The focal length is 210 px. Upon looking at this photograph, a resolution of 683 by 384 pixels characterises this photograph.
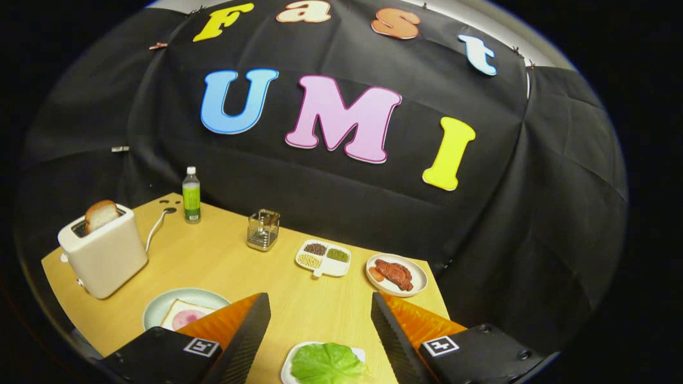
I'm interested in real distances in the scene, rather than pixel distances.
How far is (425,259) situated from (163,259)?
948mm

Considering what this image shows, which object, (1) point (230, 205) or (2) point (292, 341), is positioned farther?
(1) point (230, 205)

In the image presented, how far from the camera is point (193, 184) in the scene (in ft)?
1.886

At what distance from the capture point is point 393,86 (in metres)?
0.620

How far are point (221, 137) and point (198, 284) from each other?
616mm

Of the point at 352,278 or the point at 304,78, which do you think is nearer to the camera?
the point at 352,278

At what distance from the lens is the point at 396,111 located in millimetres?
648

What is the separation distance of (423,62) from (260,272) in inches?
36.64

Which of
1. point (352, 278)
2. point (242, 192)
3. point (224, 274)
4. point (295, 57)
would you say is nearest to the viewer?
point (224, 274)

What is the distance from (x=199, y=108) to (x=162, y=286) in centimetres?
76.6

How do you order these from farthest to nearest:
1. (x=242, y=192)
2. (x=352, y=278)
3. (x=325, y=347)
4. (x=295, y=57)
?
1. (x=242, y=192)
2. (x=295, y=57)
3. (x=352, y=278)
4. (x=325, y=347)

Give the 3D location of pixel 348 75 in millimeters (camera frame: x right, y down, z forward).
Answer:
(33, -453, 617)

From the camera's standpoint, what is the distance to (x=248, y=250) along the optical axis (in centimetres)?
55.7

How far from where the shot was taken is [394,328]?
0.086 metres

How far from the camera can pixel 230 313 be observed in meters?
0.091

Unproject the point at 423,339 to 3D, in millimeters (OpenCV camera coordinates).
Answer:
(42, 78, 71)

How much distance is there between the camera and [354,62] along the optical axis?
23.60 inches

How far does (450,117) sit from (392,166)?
1.010ft

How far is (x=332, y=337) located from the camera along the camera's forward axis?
321mm

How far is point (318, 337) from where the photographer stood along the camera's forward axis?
317mm

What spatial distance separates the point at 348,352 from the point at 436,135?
74.4 centimetres

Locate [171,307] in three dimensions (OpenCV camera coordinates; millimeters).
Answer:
(-319, 242, 240)

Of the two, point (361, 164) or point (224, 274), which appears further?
point (361, 164)
